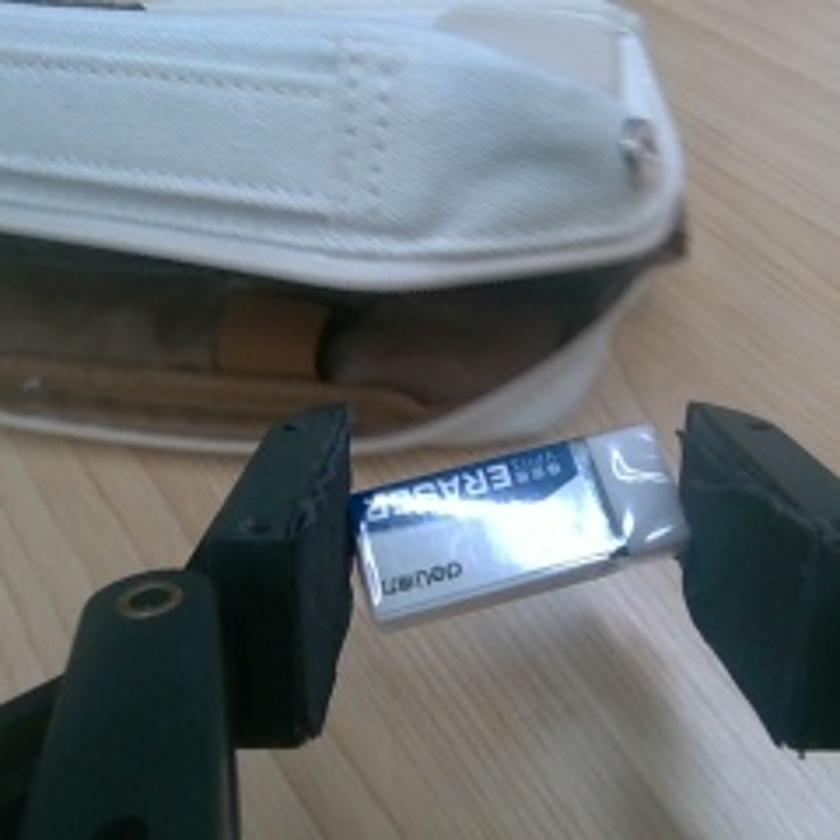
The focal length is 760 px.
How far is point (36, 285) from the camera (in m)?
0.20
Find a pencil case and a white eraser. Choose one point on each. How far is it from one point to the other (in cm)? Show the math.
Pencil case: at (218, 159), depth ≈ 12.2 cm
White eraser: at (505, 523), depth ≈ 8.8 cm
Gap across the image ≈ 6.9 cm
Depth gap = 12.2 - 8.8 = 3.4 cm
Straight-line distance = √(gap across the image² + depth gap²) = √(6.9² + 3.4²) = 7.7 cm
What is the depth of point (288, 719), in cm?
7.4
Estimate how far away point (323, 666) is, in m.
0.08
